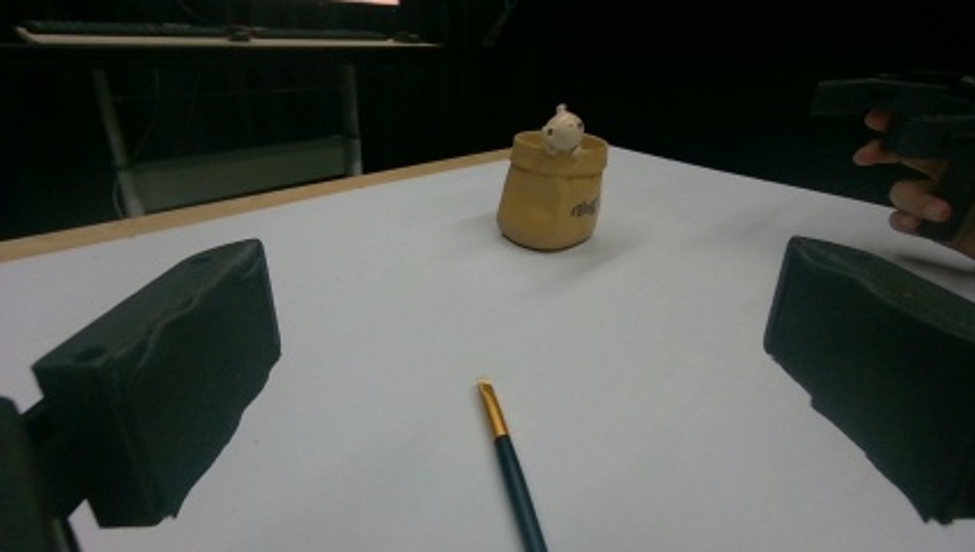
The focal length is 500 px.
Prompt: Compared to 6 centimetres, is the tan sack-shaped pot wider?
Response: Yes

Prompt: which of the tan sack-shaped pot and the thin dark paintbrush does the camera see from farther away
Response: In this photo, of the tan sack-shaped pot and the thin dark paintbrush, the more distant one is the tan sack-shaped pot.

